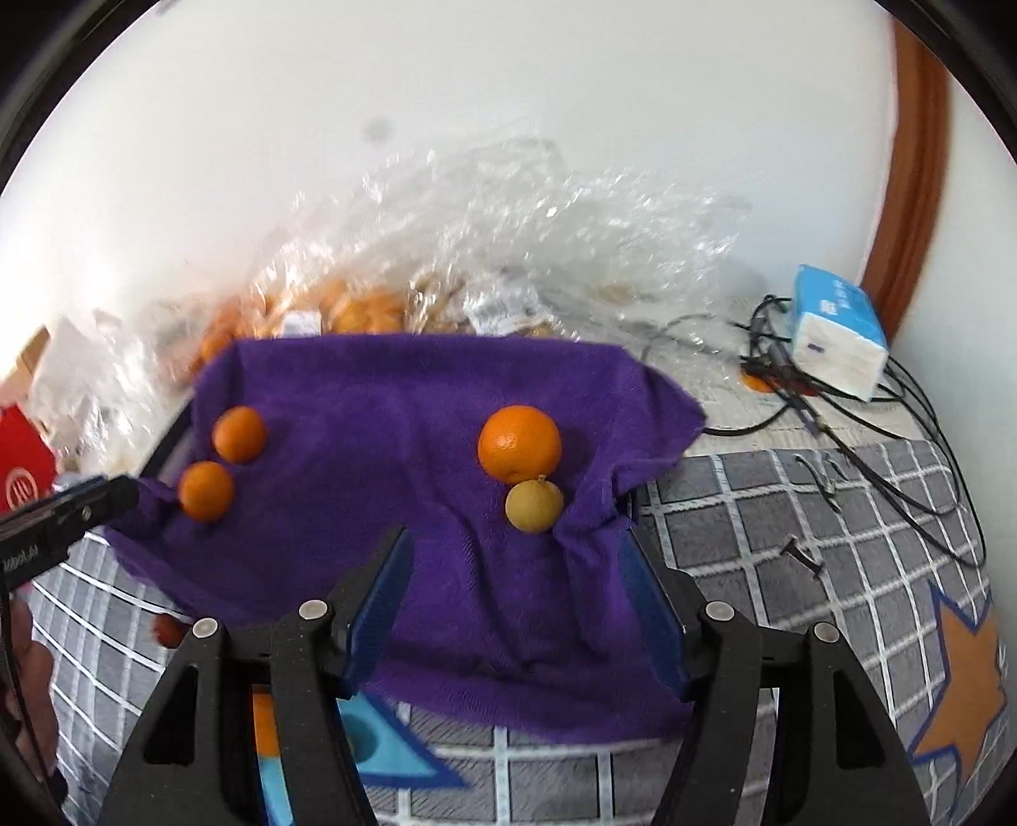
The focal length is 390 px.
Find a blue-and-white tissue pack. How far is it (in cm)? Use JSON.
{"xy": [838, 342], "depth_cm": 23.1}
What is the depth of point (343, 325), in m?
0.283
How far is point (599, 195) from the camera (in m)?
0.251
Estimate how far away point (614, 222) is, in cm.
26.3
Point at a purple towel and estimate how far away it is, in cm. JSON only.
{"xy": [513, 629], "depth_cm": 15.7}
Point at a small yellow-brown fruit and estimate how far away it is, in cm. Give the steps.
Position in the image: (534, 503)
Endpoints: (517, 528), (549, 482)
Span in the image = √((549 − 517)² + (528 − 482)²) = 56 px
Physical span ≈ 2.6 cm
Depth = focal length × physical span / span in the image = 390 × 2.6 / 56 = 18.1 cm
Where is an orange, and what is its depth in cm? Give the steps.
Position in the image: (520, 440)
Endpoints: (477, 454), (559, 432)
Span in the image = √((559 − 477)² + (454 − 432)²) = 85 px
Physical span ≈ 4.2 cm
Depth = focal length × physical span / span in the image = 390 × 4.2 / 85 = 19.3 cm
